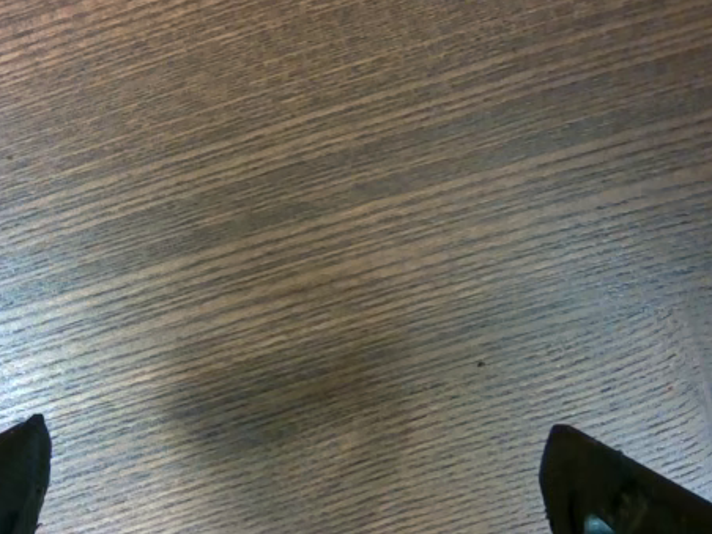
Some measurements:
Query: Can you tell if point (355, 478) is more than 10 cm away from the camera? Yes or no?
Result: yes
Query: For this image, determine the depth of point (96, 134).
Result: The camera's distance to point (96, 134) comes out to 12.1 cm.
Query: Guess how far point (525, 446) is from the lens.
Result: Point (525, 446) lies at roughly 13.6 cm from the camera.
Query: Could you estimate how far point (35, 48) is from the camera?
Result: The image puts point (35, 48) at a depth of 11.9 cm.
Query: Say the depth of point (281, 131).
Result: The distance from the camera to point (281, 131) is 12.7 cm.
